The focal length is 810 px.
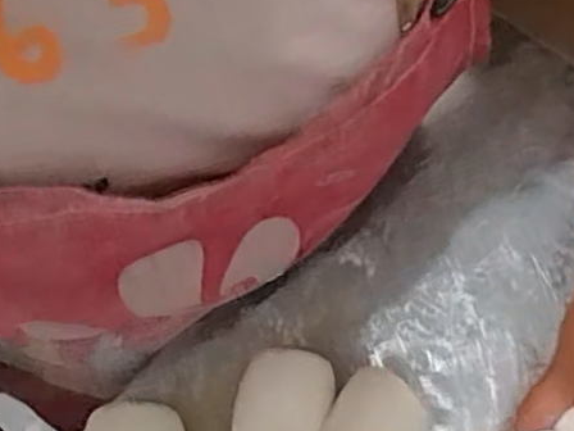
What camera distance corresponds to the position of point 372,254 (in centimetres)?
48.0

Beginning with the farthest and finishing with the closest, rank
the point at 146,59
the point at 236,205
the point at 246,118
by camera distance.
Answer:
the point at 236,205
the point at 246,118
the point at 146,59

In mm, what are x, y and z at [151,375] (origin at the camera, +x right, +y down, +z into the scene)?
(-77, 91, 459)

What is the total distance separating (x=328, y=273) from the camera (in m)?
0.477

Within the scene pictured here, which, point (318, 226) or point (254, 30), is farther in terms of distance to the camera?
point (318, 226)

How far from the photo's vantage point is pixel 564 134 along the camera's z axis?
0.510 metres

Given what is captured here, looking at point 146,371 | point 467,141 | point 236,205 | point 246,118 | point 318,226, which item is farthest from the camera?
point 467,141

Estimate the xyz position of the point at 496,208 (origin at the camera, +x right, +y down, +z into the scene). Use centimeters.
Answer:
(12.7, -0.4, 48.7)

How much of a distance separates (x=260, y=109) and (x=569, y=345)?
201mm

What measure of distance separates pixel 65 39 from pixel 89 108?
0.088 feet

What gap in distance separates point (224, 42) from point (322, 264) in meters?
0.221

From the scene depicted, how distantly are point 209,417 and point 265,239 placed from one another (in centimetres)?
12.2

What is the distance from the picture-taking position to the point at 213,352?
465 millimetres

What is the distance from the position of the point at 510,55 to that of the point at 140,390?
0.318 m

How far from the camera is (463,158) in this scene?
1.656 ft

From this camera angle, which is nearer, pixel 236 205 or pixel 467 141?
pixel 236 205

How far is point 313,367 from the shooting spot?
416 millimetres

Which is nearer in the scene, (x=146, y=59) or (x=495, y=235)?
(x=146, y=59)

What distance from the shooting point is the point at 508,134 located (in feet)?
1.673

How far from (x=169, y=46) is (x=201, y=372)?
23.5 centimetres

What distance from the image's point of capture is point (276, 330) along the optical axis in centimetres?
46.5

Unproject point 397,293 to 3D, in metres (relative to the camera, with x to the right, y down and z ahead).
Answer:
(0.065, 0.045, 0.469)

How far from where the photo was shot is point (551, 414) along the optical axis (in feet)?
1.299
